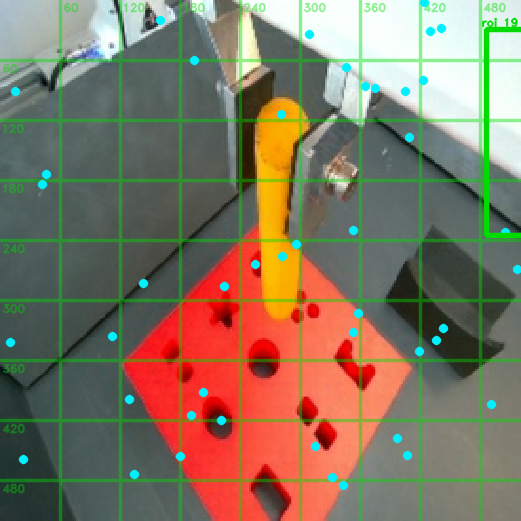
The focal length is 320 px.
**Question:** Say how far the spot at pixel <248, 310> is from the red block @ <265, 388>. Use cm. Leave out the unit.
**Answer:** 7.2

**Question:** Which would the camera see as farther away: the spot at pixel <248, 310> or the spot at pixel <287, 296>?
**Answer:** spot at pixel <248, 310>

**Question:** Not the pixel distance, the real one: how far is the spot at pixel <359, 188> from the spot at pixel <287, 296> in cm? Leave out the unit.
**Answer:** 38.2

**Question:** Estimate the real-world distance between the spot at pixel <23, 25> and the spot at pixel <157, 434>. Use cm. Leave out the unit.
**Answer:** 67.9

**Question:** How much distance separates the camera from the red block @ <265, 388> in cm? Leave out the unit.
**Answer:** 34.3

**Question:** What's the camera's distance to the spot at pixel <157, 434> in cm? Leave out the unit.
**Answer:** 36.9

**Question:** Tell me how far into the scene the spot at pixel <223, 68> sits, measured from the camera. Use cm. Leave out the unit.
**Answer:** 12.6

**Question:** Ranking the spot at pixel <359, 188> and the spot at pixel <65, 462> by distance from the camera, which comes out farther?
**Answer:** spot at pixel <359, 188>

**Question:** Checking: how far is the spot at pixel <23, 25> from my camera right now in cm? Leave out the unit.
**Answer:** 64.1

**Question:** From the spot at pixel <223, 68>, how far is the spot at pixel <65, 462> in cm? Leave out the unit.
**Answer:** 38.0

